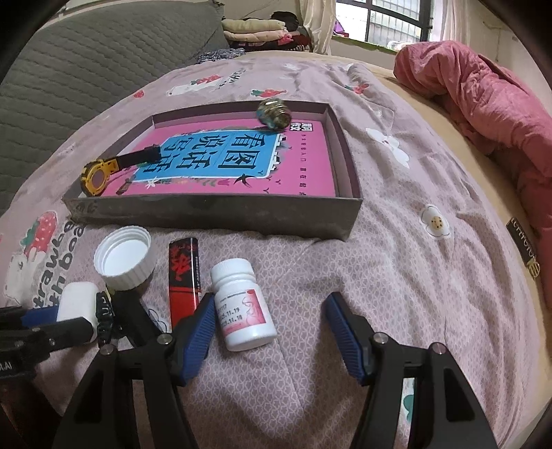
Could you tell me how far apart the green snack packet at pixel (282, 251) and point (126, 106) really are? not in the image
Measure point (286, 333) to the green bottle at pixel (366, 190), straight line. no green bottle visible
